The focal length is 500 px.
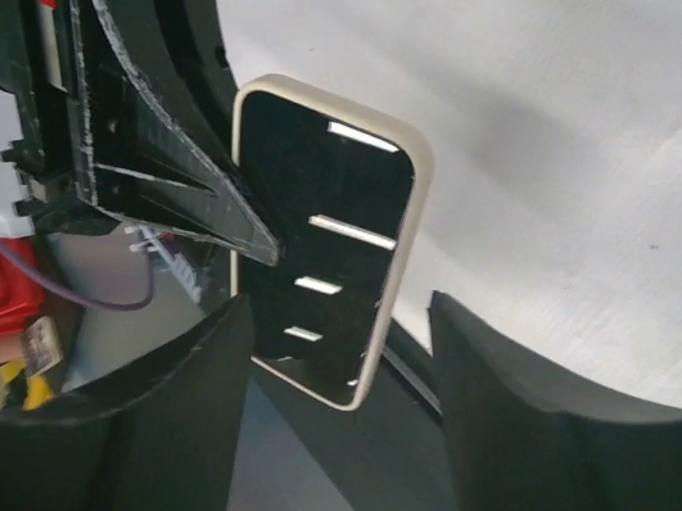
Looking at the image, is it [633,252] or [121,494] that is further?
[633,252]

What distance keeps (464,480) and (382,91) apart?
288mm

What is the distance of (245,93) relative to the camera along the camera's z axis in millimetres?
169

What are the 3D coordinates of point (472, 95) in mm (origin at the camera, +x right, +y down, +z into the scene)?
(80, -98, 303)

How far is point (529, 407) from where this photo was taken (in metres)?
0.068

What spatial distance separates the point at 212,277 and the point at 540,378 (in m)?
0.452

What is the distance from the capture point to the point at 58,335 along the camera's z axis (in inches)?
29.99

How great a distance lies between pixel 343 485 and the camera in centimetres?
42.5

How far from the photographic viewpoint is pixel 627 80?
0.248 meters

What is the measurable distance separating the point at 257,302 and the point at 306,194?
0.219ft

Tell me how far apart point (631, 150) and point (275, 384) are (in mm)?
344

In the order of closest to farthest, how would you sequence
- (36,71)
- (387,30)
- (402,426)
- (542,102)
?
(36,71) < (542,102) < (387,30) < (402,426)

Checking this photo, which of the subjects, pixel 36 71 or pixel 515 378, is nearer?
pixel 515 378

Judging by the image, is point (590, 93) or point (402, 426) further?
point (402, 426)

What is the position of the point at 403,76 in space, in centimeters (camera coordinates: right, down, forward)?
(4.2, -12.0, 33.1)

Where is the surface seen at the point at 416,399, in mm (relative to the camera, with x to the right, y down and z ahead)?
(55, 105, 365)

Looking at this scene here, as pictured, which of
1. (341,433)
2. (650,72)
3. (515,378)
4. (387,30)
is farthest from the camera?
(341,433)

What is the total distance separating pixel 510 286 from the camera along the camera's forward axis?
0.307m

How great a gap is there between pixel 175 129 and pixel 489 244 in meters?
0.206

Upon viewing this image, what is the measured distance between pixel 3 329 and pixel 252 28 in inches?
26.36

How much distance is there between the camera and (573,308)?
0.932 ft

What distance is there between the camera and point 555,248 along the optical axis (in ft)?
0.937

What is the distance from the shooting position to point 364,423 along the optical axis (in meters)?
0.399
